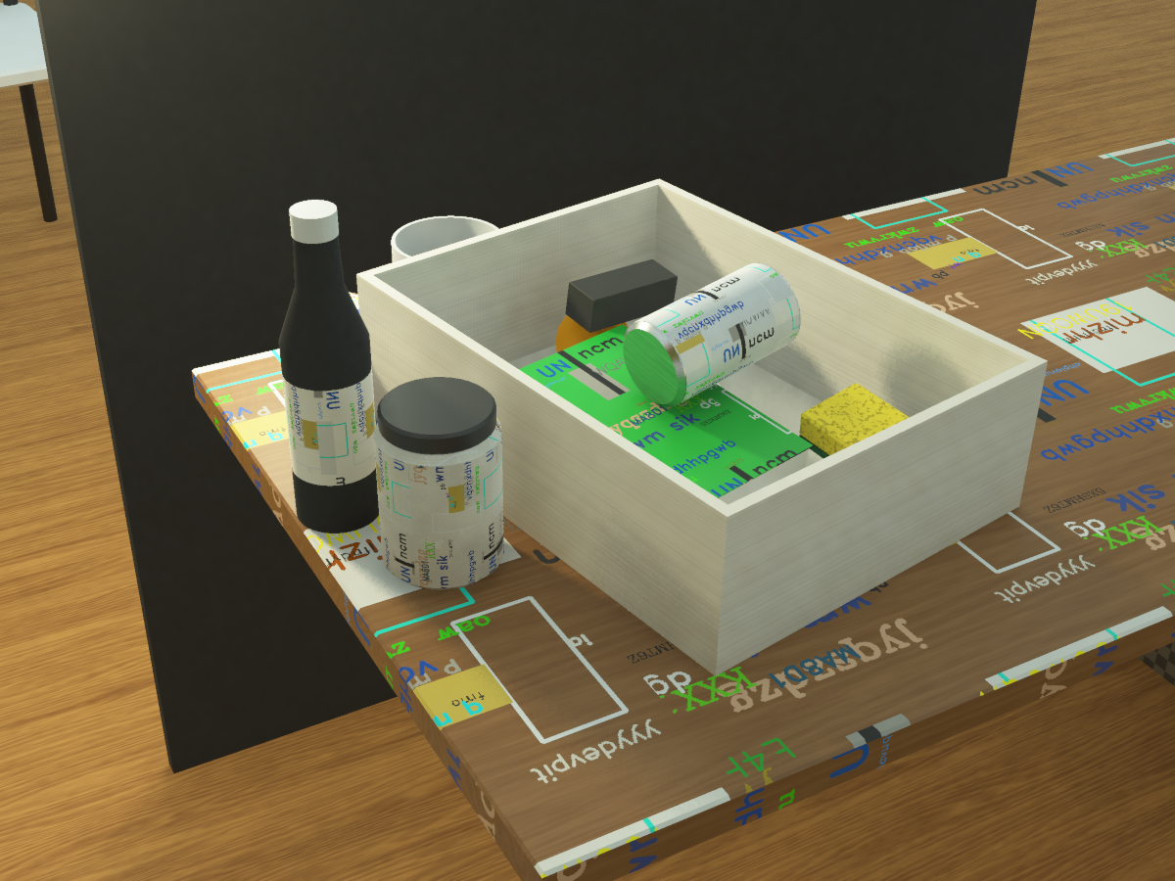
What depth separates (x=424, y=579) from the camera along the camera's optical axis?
102.1 cm

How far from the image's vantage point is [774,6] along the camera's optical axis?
181.5 cm

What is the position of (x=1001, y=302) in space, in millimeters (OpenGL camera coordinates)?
(372, 124, -1399)

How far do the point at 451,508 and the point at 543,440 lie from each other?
0.264ft

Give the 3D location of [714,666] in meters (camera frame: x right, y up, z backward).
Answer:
(0.078, -0.139, -0.959)

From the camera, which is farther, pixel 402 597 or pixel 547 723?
pixel 402 597

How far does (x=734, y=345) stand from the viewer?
3.610 ft

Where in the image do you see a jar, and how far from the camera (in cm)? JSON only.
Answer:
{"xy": [440, 483], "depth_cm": 98.0}

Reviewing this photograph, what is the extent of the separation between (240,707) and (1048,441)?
1113 millimetres

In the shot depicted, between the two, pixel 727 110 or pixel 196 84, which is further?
pixel 727 110

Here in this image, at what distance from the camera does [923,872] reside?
1.800 metres

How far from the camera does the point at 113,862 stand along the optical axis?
179.6 cm

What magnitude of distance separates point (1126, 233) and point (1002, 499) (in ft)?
1.793

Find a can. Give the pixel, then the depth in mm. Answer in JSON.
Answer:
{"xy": [711, 334], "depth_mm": 1090}

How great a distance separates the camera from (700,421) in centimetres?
110.7

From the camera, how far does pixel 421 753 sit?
195.5cm

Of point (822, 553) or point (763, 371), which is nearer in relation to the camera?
point (822, 553)

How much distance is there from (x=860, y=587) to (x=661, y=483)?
178mm

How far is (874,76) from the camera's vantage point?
1.942 metres
